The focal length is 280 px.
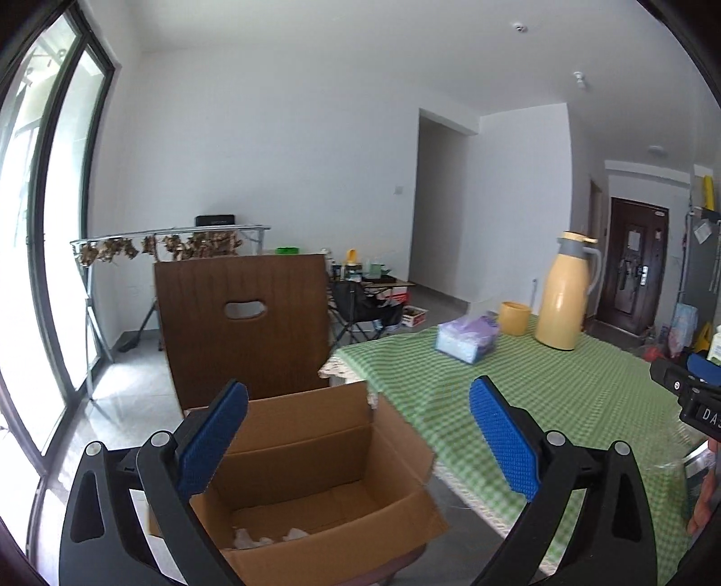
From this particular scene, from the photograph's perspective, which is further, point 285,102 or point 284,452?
point 285,102

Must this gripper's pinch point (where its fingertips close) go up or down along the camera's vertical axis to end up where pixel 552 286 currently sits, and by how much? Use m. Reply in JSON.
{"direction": "up", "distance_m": 0.080}

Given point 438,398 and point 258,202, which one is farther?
point 258,202

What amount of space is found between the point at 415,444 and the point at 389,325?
1479 millimetres

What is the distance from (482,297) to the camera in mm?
3316

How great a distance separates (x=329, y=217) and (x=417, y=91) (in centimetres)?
187.0

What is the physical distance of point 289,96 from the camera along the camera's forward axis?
6.328ft

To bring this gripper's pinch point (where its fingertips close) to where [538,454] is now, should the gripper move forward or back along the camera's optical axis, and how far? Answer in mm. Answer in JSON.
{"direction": "back", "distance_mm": 69}

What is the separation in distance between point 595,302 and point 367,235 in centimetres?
393.0

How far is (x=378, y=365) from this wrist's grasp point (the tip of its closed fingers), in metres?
0.365

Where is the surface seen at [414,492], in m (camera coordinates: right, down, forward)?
(0.078, 0.263, 0.314)

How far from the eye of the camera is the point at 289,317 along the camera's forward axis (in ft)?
1.963

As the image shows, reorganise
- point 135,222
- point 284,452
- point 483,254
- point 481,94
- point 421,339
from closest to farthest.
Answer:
point 284,452, point 421,339, point 135,222, point 481,94, point 483,254

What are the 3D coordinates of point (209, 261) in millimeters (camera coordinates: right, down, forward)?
(-309, -87, 518)

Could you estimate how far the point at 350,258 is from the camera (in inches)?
93.42

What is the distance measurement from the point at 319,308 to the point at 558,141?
3.201 metres

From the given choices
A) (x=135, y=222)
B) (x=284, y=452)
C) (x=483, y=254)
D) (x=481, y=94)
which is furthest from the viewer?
(x=483, y=254)

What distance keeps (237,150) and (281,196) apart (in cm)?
57.8

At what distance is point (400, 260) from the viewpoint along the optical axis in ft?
9.711

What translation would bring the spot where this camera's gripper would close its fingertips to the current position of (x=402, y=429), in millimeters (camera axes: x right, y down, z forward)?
(64, 145, 235)

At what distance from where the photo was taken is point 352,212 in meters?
2.556

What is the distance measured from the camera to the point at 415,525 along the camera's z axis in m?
0.277

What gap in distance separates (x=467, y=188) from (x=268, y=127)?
2618 mm

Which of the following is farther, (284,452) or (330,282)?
(330,282)

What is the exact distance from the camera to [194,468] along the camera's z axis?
0.062m

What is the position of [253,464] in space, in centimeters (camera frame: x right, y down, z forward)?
(-16.4, 25.2, 36.1)

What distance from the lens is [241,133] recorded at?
73.47 inches
